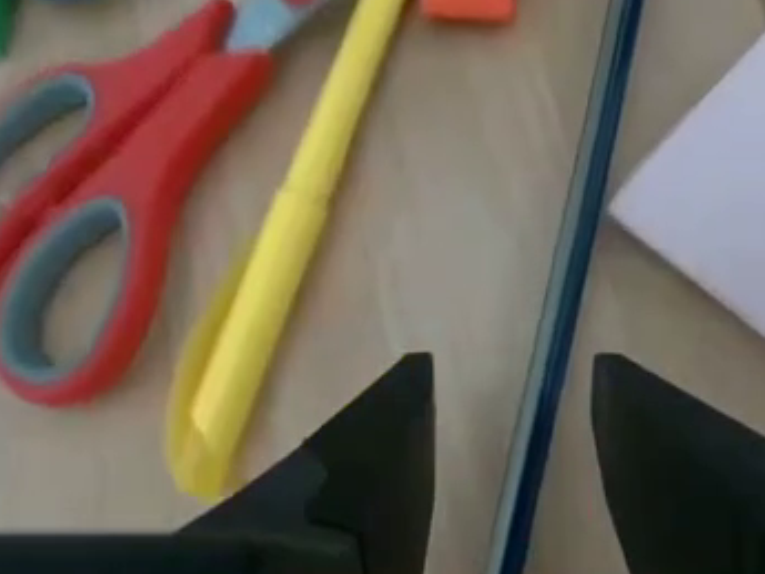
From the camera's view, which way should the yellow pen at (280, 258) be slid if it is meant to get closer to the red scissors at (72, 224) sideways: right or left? left
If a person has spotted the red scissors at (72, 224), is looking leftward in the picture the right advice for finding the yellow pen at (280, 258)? no
